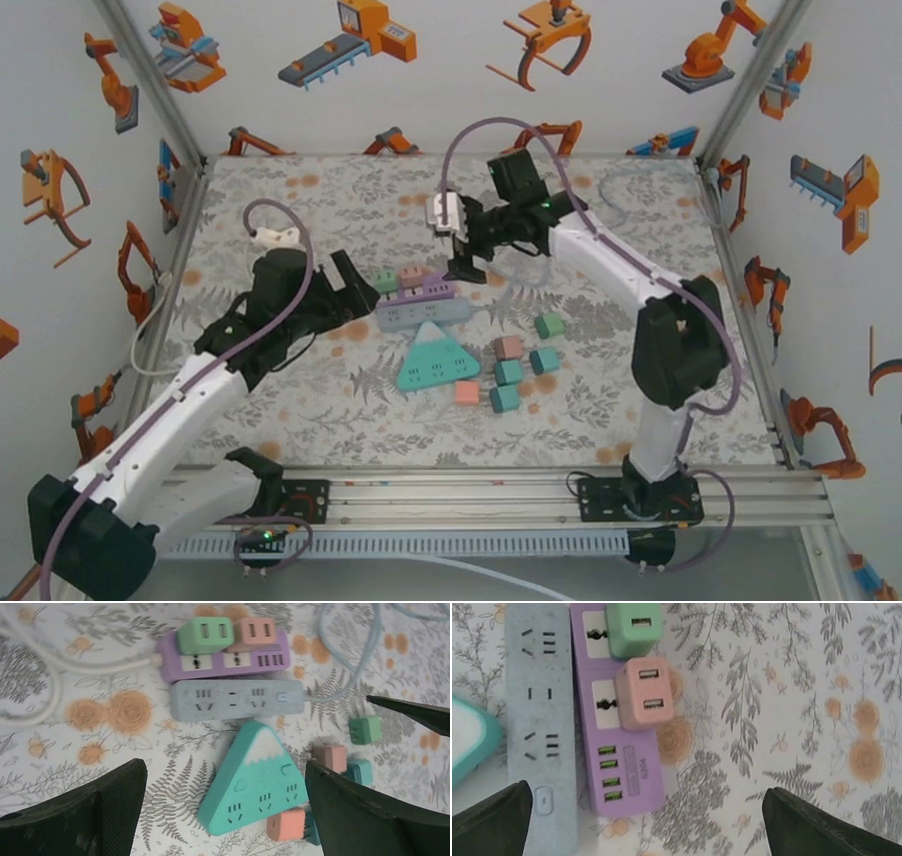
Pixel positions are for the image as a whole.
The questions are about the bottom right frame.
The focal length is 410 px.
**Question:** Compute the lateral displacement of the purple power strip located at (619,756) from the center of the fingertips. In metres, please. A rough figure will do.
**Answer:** Left by 0.02 m

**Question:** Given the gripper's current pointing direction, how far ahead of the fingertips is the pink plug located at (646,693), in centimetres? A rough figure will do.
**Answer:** Roughly 10 cm

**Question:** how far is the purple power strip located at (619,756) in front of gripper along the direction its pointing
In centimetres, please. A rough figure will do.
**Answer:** Roughly 9 cm

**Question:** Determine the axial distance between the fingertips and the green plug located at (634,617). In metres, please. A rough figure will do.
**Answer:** Roughly 0.14 m

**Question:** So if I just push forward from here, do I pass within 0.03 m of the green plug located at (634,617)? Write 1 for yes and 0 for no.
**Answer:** 1

